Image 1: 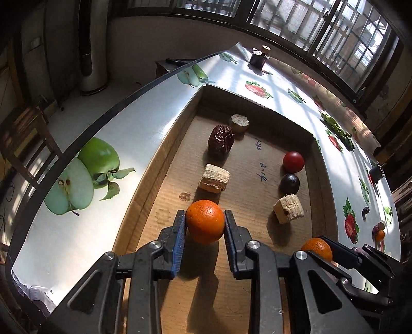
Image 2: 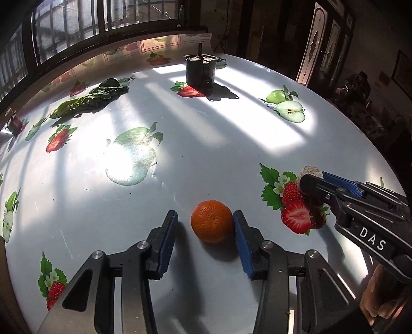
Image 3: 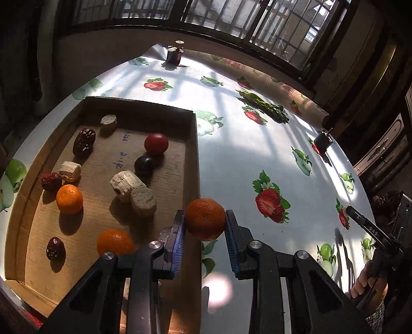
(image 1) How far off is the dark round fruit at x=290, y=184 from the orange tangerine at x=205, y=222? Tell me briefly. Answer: Straight line: 11.8 cm.
